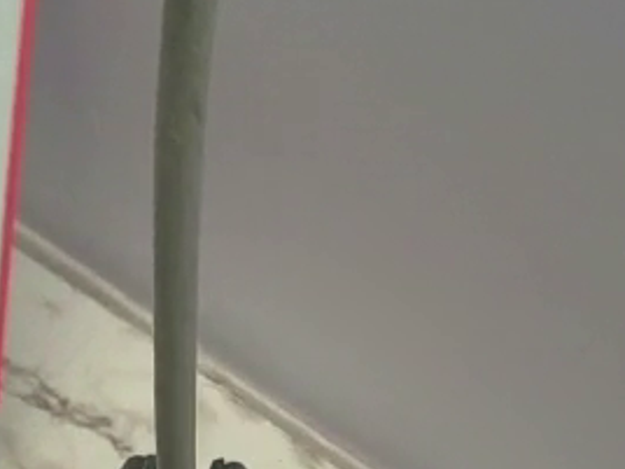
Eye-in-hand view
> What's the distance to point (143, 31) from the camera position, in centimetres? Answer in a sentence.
The distance from the camera to point (143, 31) is 52.6 centimetres.
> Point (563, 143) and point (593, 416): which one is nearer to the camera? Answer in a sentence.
Depth-wise, of point (563, 143) and point (593, 416), the nearer is point (563, 143).
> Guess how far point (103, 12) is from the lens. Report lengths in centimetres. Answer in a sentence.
The camera is separated from point (103, 12) by 52.9 centimetres.
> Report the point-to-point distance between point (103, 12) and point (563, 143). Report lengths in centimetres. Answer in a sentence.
The actual distance between point (103, 12) and point (563, 143) is close to 24.0 centimetres.
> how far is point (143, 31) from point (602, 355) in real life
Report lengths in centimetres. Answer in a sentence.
Between point (602, 355) and point (143, 31), the distance is 28.3 centimetres.
